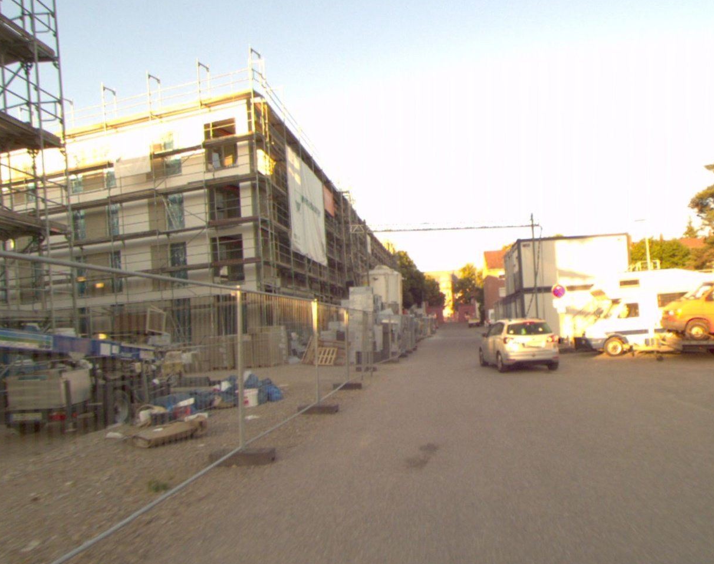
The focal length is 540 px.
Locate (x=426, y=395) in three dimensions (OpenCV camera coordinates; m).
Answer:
(1.64, 2.57, 11.91)

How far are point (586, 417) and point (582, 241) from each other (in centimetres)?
2177

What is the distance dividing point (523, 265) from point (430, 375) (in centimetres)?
1406

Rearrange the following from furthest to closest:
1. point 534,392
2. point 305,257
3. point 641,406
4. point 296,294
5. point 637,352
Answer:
point 305,257, point 296,294, point 637,352, point 534,392, point 641,406

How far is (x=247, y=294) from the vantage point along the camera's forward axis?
3150 cm

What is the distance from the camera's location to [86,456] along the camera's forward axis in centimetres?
778

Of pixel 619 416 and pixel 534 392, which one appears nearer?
pixel 619 416

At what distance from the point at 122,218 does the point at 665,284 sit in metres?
28.7

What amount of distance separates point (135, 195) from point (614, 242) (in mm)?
25192

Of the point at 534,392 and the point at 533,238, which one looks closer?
the point at 534,392

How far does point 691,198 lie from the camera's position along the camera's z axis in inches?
1715

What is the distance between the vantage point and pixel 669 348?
16.0 m

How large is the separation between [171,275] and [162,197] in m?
4.12

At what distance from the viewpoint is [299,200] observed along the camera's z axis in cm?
3282

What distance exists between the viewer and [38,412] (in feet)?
30.7

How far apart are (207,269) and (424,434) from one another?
22.5 m

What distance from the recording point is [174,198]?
3062 cm

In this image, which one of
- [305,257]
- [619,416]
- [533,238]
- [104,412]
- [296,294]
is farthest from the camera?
[305,257]

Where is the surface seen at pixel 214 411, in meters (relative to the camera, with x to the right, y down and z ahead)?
(-2.57, 2.44, 10.43)

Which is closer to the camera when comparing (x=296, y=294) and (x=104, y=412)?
(x=104, y=412)

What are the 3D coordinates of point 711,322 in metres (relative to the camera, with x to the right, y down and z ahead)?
(10.70, 1.17, 14.64)

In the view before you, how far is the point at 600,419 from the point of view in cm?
787

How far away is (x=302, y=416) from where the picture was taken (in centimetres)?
939
